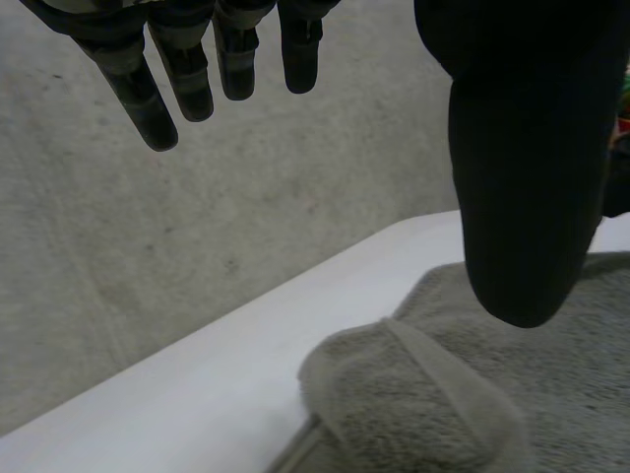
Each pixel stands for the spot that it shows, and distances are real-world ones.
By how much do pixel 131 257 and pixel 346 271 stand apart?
340mm

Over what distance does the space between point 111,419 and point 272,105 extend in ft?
1.889

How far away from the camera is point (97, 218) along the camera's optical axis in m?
0.558

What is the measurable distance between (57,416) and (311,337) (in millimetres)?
338

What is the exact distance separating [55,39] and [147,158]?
0.197 metres

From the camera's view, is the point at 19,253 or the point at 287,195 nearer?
the point at 19,253

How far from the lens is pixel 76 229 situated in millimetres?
541

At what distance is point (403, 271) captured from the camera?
565mm

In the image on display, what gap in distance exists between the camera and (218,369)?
0.453 meters

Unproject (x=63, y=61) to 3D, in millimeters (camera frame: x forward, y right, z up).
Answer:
(548, -361, 255)

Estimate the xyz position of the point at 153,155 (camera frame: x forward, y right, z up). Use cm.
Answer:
(61.0, -25.8, 13.4)

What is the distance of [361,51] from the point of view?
889mm

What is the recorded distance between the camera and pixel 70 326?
52.7 centimetres

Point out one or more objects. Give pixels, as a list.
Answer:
- grey towel (443,395)

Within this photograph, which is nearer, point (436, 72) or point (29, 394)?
point (29, 394)

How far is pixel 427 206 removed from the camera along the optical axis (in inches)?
38.79

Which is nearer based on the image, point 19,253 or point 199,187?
point 19,253

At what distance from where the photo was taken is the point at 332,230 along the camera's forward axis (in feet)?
2.643
